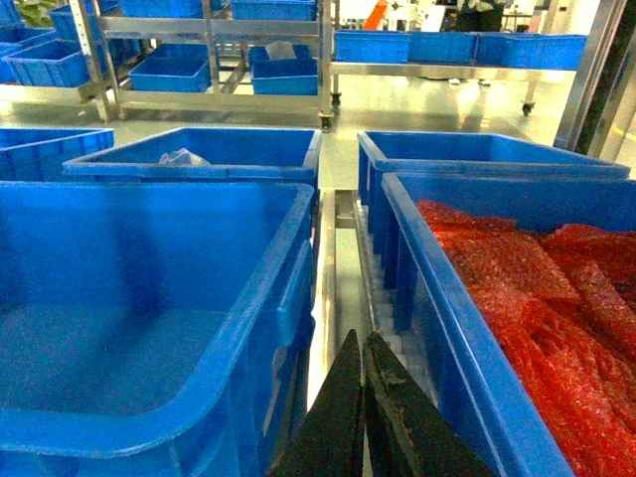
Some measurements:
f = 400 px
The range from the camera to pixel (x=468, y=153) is 37.5 inches.
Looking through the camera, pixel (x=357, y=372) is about 3.2 inches away.
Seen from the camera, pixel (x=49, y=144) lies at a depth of 30.3 inches.
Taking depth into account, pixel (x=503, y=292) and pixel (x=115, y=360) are 15.5 inches apart.
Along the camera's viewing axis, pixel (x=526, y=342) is 10.9 inches out.
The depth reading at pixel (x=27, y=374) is 15.8 inches.
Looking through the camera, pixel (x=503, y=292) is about 14.3 inches away.
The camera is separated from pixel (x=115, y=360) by 16.5 inches.
